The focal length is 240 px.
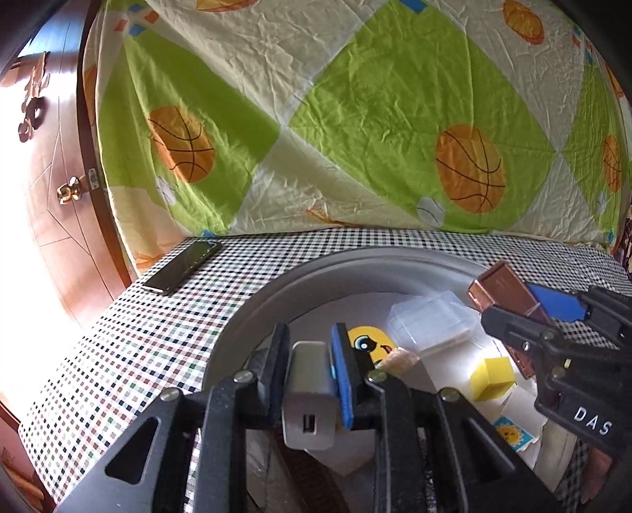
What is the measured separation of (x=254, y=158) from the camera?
1.237ft

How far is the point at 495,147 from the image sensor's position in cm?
28.3

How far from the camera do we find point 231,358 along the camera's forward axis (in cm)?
15.6

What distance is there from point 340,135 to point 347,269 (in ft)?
0.76

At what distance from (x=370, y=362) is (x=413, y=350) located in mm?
121

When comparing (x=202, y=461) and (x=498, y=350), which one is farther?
(x=498, y=350)

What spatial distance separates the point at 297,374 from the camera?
0.09 m

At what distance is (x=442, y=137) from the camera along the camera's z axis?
0.987 feet

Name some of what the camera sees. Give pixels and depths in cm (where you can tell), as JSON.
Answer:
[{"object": "dark phone", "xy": [183, 266], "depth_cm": 37.1}, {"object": "round metal tray", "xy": [300, 272], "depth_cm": 22.1}, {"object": "yellow cartoon-face toy", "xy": [373, 343], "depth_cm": 17.0}, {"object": "yellow cube", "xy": [493, 379], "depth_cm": 12.7}, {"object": "grey USB charger block", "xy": [310, 399], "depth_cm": 8.1}, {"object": "wooden door", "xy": [59, 189]}]

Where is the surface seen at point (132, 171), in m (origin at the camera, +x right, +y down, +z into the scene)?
(-0.385, -0.215, 0.393)

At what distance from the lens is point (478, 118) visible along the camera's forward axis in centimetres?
26.4

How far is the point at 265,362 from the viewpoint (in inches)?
3.41

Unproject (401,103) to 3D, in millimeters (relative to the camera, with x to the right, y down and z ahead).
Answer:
(140, -253, 284)

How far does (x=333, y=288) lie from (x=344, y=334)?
0.476 ft

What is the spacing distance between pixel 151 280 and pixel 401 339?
376mm

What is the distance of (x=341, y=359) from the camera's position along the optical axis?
3.49 inches

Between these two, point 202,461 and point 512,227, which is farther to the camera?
point 512,227
